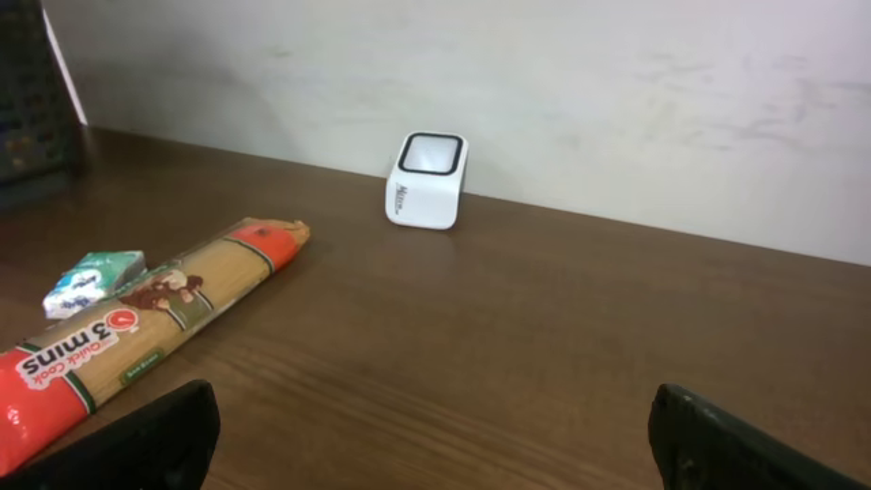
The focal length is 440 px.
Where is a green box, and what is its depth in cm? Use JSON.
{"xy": [95, 279], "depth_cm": 37.3}
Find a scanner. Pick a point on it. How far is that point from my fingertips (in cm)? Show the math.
Where the fingertips would meet: at (430, 405), depth ≈ 9.5 cm
Scanner: at (430, 180), depth ≈ 53.2 cm
Forward = object depth - fingertip depth = 53.2 - 9.5 = 43.7 cm
Right of the fingertips ≈ -0.1 cm
Down from the fingertips ≈ -11.0 cm
Distance = sqrt(forward^2 + right^2 + down^2) = sqrt(43.7^2 + (-0.1)^2 + (-11.0)^2) = 45.1 cm
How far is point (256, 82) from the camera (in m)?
0.722
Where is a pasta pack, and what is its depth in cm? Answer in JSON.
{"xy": [136, 334], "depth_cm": 31.6}
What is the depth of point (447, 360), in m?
0.353
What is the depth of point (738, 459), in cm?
6.8
